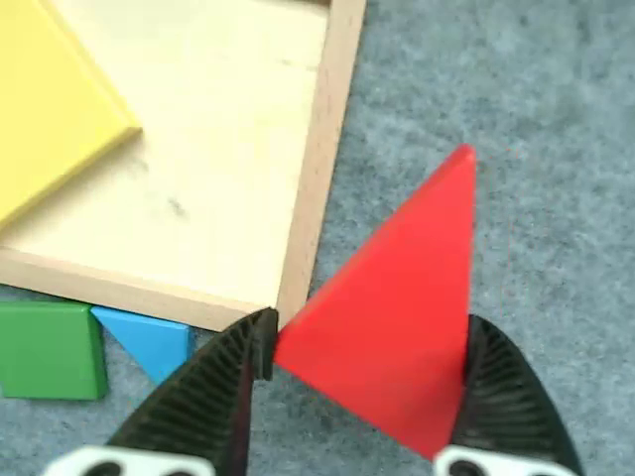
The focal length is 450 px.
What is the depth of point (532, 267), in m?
0.150
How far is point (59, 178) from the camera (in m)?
0.143
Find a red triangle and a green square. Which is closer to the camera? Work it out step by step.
Red triangle: at (378, 339), depth ≈ 11.3 cm
Green square: at (52, 347), depth ≈ 15.4 cm
Compare the depths: 11.3 < 15.4
Answer: red triangle
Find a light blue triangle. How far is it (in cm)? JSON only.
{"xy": [160, 344], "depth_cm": 15.6}
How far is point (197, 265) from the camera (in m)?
0.154
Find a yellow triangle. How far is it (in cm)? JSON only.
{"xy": [63, 114], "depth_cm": 13.8}
